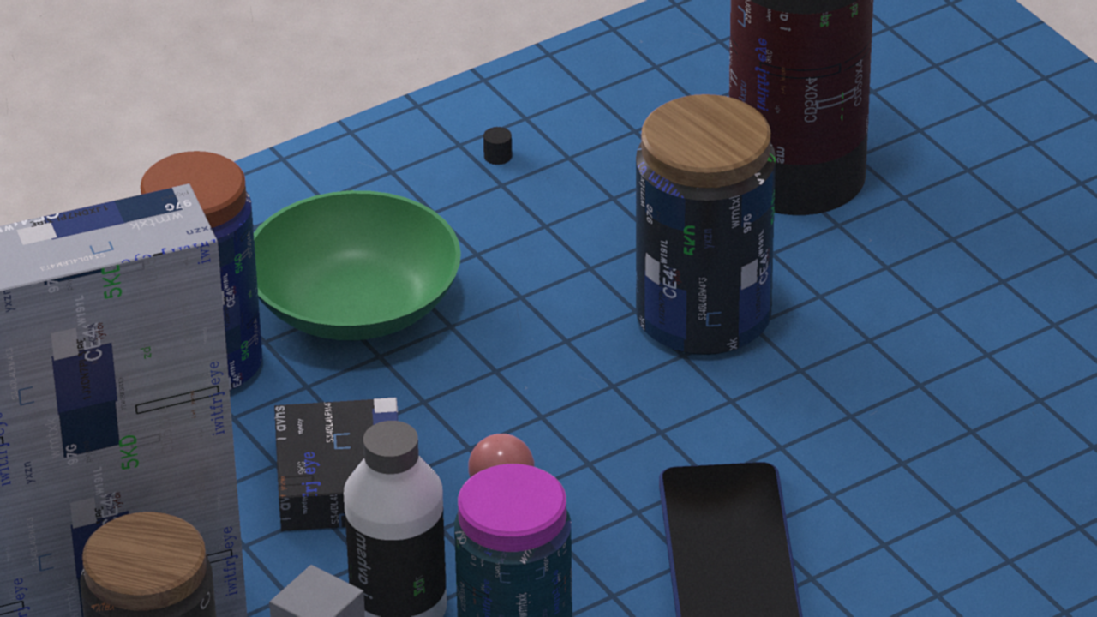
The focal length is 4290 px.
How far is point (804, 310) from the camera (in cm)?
262.6
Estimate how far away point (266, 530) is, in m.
2.478
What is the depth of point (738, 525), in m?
2.463
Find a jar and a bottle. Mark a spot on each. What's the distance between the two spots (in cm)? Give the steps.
Jar: at (704, 224), depth: about 252.4 cm
Bottle: at (396, 526), depth: about 235.3 cm
Offset in the image plane: about 24.4 cm
Depth offset = 252.4 - 235.3 = 17.1 cm
Total distance = sqrt(offset in the image plane^2 + depth offset^2) = sqrt(24.4^2 + 17.1^2) = 29.8 cm
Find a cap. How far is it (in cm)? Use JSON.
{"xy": [497, 146], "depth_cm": 273.5}
